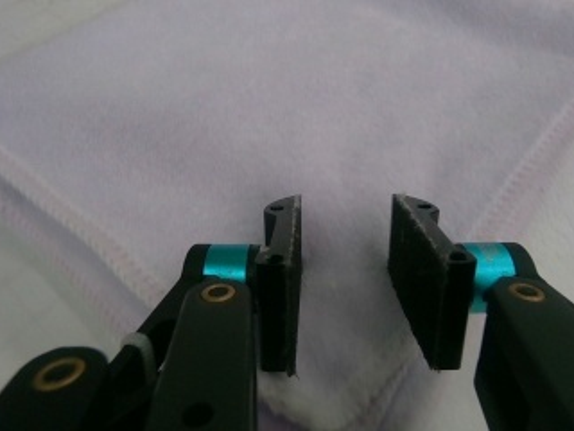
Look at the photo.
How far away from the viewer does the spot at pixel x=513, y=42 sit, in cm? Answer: 18.4 cm
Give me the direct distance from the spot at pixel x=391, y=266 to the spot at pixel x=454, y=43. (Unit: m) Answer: 0.142 m
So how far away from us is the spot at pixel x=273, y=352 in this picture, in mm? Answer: 76 mm
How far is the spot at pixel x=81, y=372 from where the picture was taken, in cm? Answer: 5.3 cm
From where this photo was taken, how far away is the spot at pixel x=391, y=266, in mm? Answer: 98 mm
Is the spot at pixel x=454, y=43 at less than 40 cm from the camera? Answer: yes
